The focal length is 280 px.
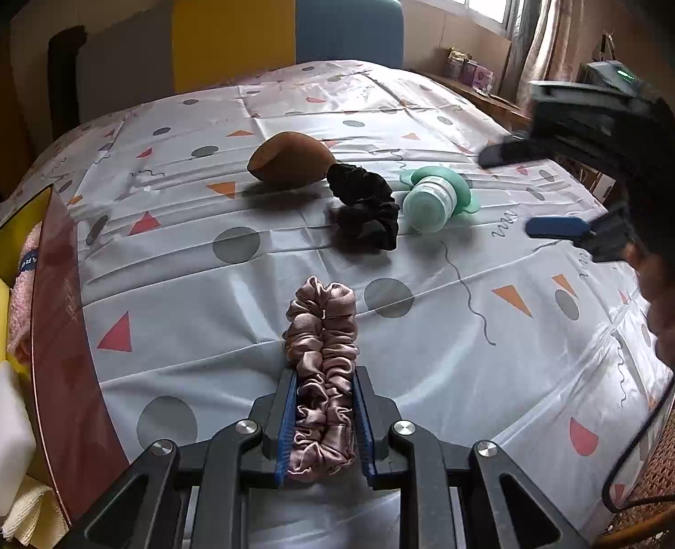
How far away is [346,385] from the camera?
10.3 centimetres

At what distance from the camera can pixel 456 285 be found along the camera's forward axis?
0.562 feet

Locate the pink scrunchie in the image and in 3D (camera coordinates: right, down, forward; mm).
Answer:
(322, 347), at (-6, 30, 114)

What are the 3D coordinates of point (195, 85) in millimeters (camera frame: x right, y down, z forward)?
(-414, -589, 622)

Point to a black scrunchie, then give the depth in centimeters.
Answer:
(365, 206), 17.5 centimeters

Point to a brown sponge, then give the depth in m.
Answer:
(291, 157), 0.196 m

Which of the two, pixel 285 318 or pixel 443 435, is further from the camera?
pixel 285 318

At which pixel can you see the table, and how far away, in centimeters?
[193, 274], 15.0 centimeters

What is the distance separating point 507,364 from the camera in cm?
13.5

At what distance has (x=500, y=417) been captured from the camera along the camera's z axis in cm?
11.3

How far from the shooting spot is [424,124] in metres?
0.375

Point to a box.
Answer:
[53, 329]

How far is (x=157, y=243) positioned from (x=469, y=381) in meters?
0.213

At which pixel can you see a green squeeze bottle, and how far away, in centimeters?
(433, 199), 18.3 centimeters

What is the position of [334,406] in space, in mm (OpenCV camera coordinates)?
(-1, 50, 97)

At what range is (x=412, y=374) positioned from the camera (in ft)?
0.417

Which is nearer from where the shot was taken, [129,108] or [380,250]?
[380,250]

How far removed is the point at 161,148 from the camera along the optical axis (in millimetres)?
276

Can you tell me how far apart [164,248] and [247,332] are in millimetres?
92

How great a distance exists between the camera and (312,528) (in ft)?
0.244

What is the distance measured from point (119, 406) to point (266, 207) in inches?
6.45

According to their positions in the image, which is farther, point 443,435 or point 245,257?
point 245,257

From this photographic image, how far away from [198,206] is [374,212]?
0.133 meters
